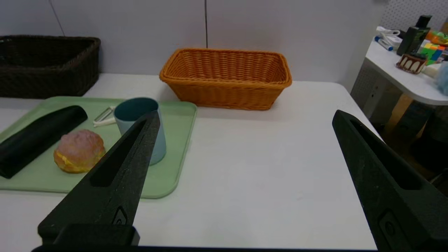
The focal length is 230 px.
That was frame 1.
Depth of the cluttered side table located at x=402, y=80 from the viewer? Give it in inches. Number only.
26.6
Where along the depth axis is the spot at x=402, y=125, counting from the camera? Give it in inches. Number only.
60.3
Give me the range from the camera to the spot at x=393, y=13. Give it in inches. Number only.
43.9
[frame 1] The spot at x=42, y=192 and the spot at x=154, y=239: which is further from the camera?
spot at x=42, y=192
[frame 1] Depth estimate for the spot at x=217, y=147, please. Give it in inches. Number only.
17.6
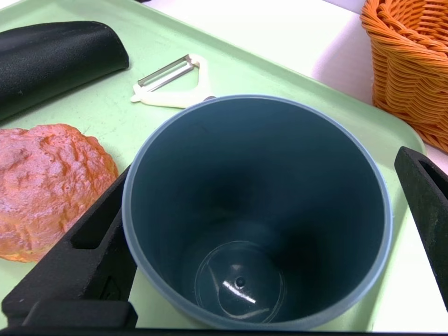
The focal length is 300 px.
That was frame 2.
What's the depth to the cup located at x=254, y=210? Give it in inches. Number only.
6.0
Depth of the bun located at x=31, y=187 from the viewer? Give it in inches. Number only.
5.5
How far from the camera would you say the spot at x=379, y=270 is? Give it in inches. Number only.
2.6
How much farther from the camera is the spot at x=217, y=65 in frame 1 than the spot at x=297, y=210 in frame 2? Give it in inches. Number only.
19.7
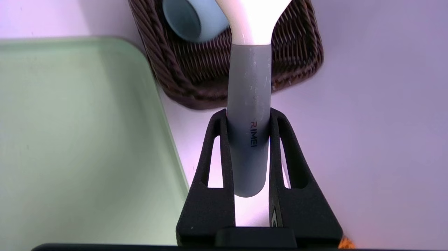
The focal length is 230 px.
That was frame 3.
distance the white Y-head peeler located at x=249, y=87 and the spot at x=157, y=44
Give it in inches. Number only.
3.3
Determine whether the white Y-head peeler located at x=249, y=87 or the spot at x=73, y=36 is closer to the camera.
white Y-head peeler located at x=249, y=87
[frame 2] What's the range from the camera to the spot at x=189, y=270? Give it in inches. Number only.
6.2
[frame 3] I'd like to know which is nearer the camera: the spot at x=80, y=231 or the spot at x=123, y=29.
spot at x=80, y=231
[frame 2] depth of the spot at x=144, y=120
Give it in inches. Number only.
9.2
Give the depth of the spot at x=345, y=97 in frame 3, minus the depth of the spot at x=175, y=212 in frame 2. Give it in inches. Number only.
5.3
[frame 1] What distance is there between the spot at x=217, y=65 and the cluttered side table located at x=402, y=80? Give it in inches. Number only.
21.9
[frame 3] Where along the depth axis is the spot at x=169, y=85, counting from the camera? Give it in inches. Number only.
6.1
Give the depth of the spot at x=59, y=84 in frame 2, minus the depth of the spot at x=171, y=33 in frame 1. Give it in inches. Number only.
-14.8
